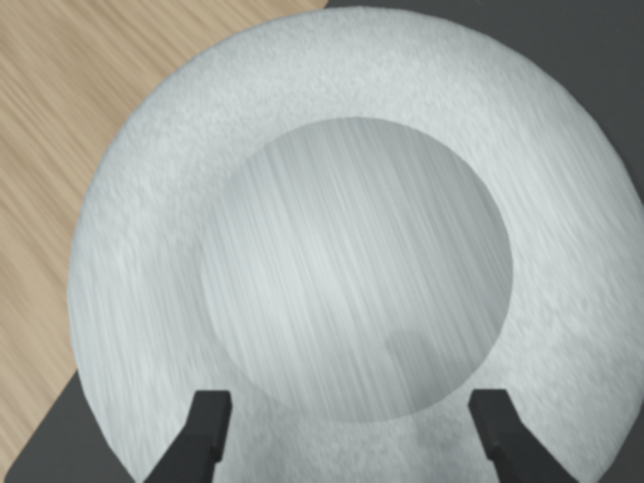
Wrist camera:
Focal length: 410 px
Query: need to line up on the spot at pixel (1, 0), how much each way
Result: left by 20.1 centimetres, up by 9.4 centimetres
Query: how to center the jaws on the spot at pixel (6, 64)? left or right, up or down, how much
Result: left by 19.0 centimetres, up by 6.2 centimetres
Query: Determine the left-right offset of the plate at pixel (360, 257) from the fingertips.
Result: right by 1.2 centimetres
Query: The gripper needs to line up with the spot at pixel (233, 303); what side-to-side move does that take?
Result: left by 5.0 centimetres
